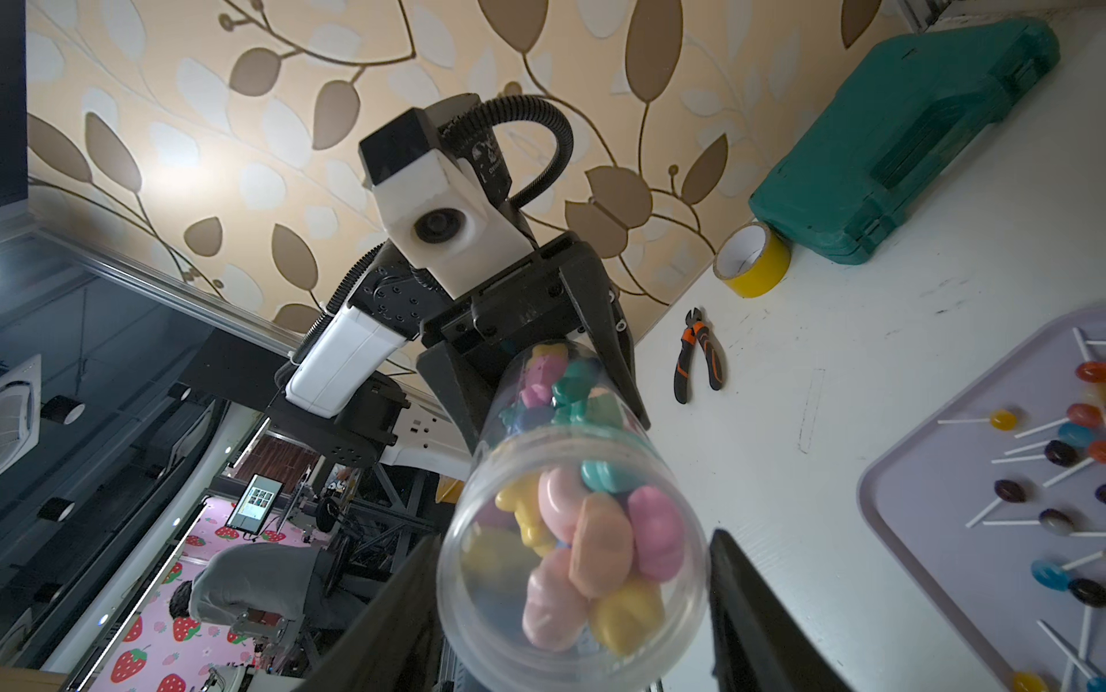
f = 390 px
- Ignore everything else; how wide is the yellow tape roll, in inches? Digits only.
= 3.8
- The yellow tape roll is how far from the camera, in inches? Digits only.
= 21.5
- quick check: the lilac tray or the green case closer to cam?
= lilac tray
